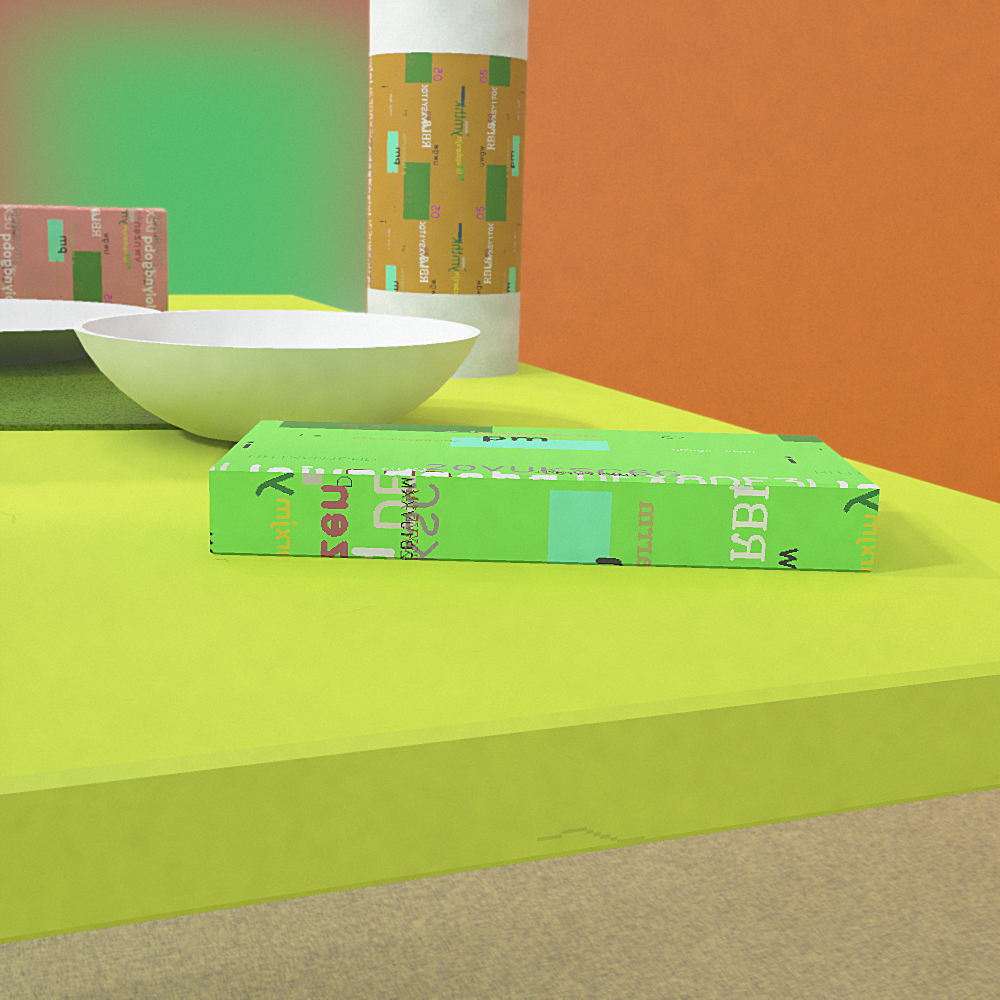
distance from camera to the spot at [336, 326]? Close to 60.7 centimeters.
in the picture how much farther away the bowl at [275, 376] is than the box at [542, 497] Just about 11.2 centimeters.
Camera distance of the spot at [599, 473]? Roughly 37.2 centimeters.
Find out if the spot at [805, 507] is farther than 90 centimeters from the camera No.
